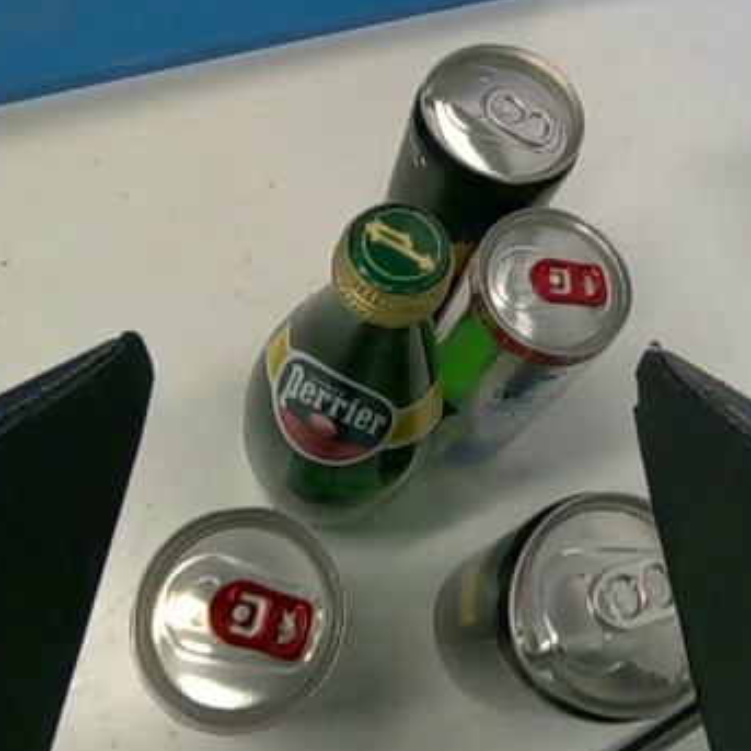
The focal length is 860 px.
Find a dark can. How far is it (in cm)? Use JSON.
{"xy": [561, 620], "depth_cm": 20.5}
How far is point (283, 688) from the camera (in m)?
0.201
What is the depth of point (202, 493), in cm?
34.3
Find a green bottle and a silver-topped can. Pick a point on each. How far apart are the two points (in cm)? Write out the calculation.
Green bottle: pixel (342, 410), depth ≈ 24.2 cm
Silver-topped can: pixel (239, 603), depth ≈ 20.6 cm
Gap in the image plane ≈ 4.6 cm
Depth gap = 24.2 - 20.6 = 3.6 cm
Total distance = √(gap in the image plane² + depth gap²) = √(4.6² + 3.6²) = 5.8 cm
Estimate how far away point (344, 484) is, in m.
0.276
